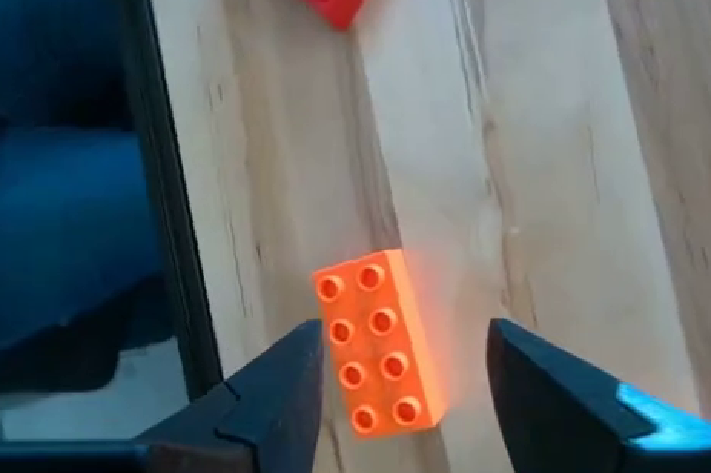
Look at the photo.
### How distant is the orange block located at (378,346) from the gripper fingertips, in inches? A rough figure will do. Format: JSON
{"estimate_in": 3}

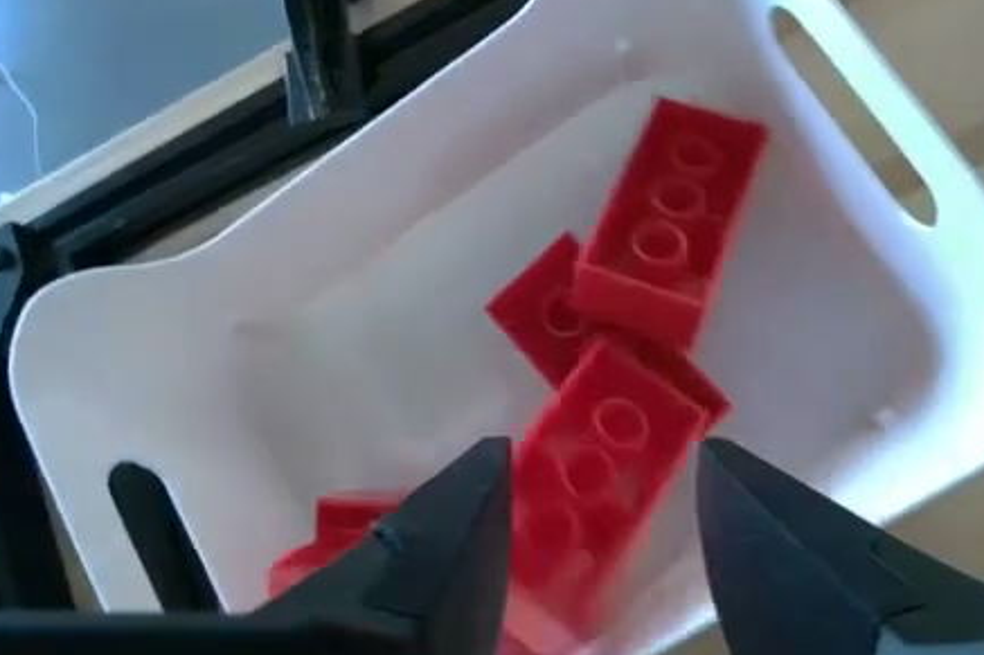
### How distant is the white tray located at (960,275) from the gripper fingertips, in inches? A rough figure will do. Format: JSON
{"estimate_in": 3}

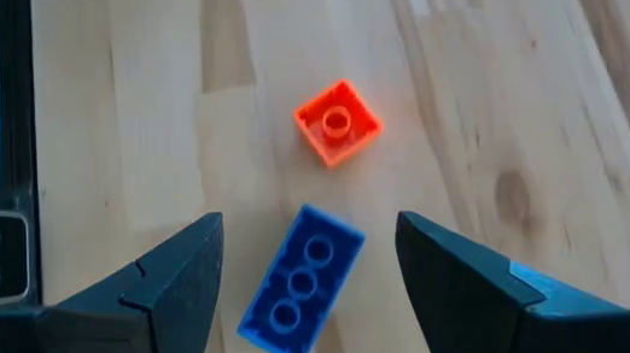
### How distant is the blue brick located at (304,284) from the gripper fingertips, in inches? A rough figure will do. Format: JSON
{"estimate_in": 3}

